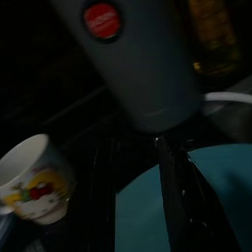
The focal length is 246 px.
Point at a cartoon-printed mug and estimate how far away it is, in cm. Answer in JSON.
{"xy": [29, 178], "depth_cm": 25.9}
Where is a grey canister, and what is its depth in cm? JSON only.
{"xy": [129, 47], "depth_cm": 26.2}
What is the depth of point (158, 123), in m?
0.316
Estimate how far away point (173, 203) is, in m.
0.077
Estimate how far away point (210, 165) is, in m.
0.213
